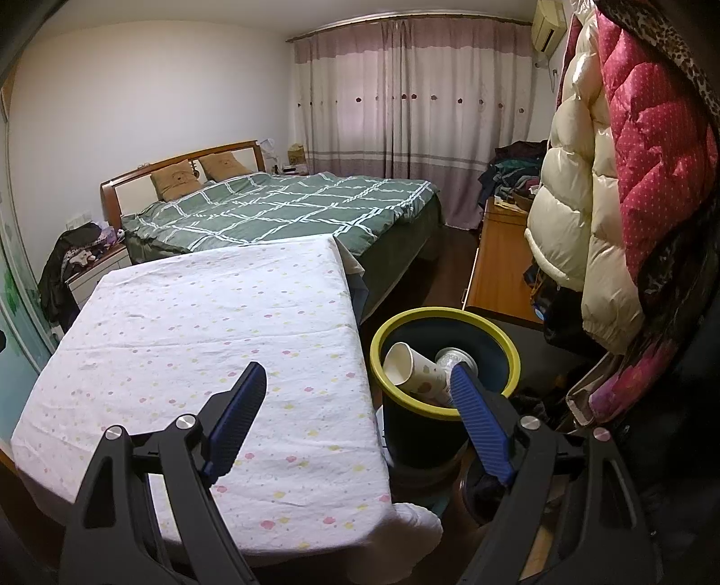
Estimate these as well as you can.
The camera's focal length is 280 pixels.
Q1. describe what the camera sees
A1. A bedroom with a green-covered bed, a table draped in a white patterned cloth, a dark yellow-rimmed bin with cups in it, and puffy jackets hanging on the right, with two gripper fingers in the foreground.

Q2. Give the range difference of the point at (263, 156) relative to the point at (491, 149).
A2. 66.3 centimetres

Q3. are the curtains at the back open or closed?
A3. closed

Q4. Which has the larger distance to the camera, the point at (322, 452) or the trash bin near (504, 346)?
A4. The trash bin near (504, 346)

